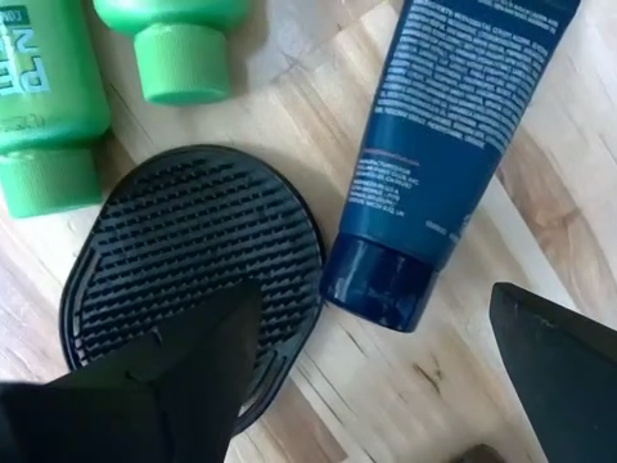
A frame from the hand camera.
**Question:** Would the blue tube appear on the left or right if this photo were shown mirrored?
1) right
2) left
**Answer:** 2

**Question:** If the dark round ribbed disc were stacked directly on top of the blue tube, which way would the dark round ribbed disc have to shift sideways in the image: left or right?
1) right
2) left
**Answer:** 1

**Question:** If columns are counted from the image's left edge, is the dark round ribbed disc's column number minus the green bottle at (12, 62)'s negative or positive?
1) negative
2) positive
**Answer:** 2

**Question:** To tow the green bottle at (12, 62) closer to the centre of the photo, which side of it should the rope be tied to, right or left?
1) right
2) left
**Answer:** 1

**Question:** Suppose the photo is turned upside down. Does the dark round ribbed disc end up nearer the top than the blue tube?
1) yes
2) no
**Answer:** 1

